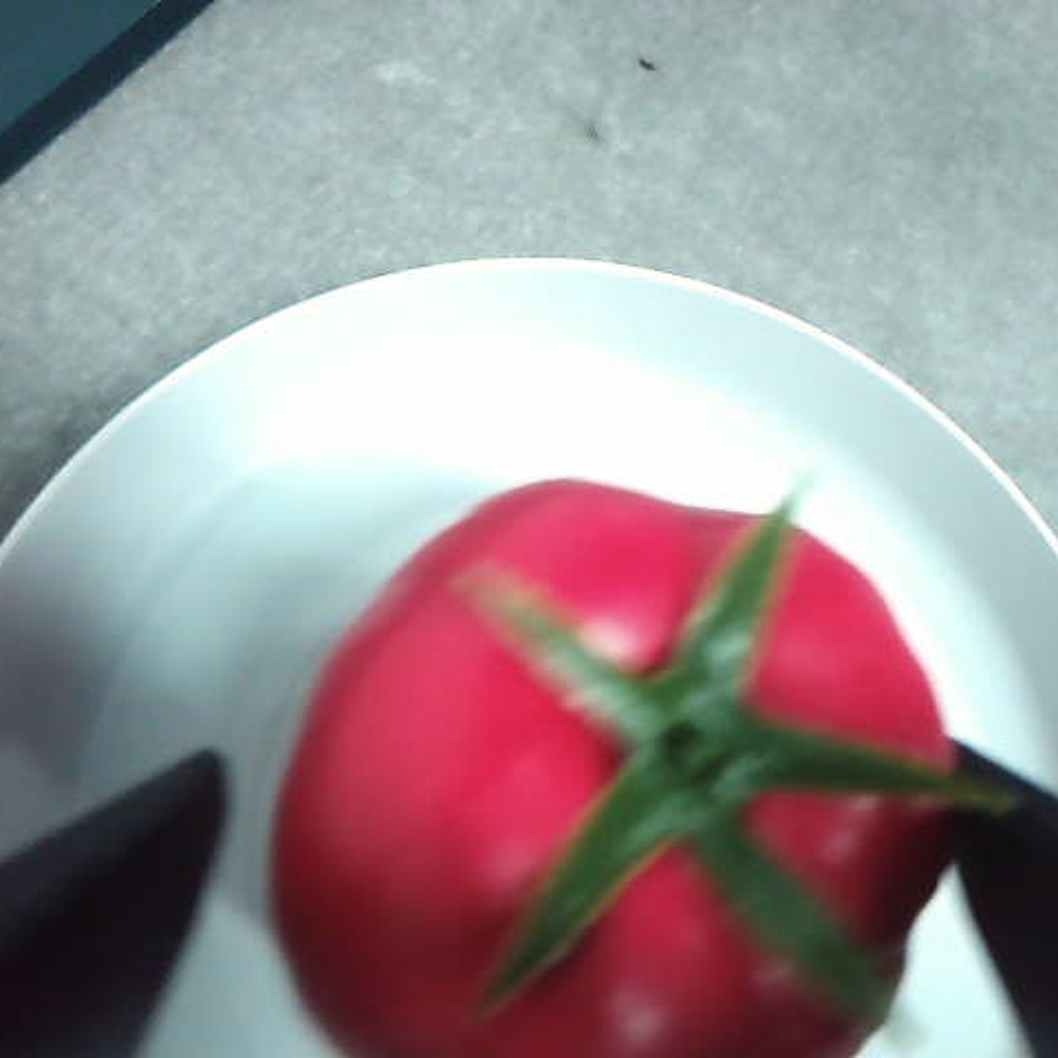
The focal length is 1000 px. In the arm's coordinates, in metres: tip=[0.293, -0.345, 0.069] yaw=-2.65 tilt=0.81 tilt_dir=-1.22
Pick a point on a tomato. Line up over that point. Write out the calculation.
Tomato: at (611, 772)
Spot straight below the gripper: (591, 770)
Error right in the image ≈ -0.003 m
Error up in the image ≈ -0.006 m
Image right, in the arm's axes = (cos(yaw), sin(yaw)) = (cos(-2.65), sin(-2.65)) = (-0.882, -0.472)
Image up, in the arm's axes = (-sin(yaw), cos(yaw)) = (0.472, -0.882)
Move = error right × image right + error up × image up = -0.003 × (-0.882, -0.472) + (-0.006) × (0.472, -0.882) = (0.000, 0.007) m
Target = tip + move = (0.293, -0.345) + (0.000, 0.007) = (0.293, -0.338) m
Distance to move = √(0.000² + 0.007²) = 0.007 m
Lined up before moving (within 0.02 m)? 0.007 < 0.02, so yes
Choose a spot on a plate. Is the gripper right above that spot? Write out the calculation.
Plate: at (415, 375)
Spot straight below the gripper: (591, 770)
Error right in the image ≈ -0.027 m
Error up in the image ≈ 0.075 m
Image right, in the arm's axes = (cos(yaw), sin(yaw)) = (cos(-2.65), sin(-2.65)) = (-0.882, -0.472)
Image up, in the arm's axes = (-sin(yaw), cos(yaw)) = (0.472, -0.882)
Move = error right × image right + error up × image up = -0.027 × (-0.882, -0.472) + 0.075 × (0.472, -0.882) = (0.059, -0.053) m
Target = tip + move = (0.293, -0.345) + (0.059, -0.053) = (0.352, -0.398) m
Distance to move = √(0.059² + (-0.053)²) = 0.079 m
Lined up (within 0.02 m)? 0.079 ≥ 0.02, so no
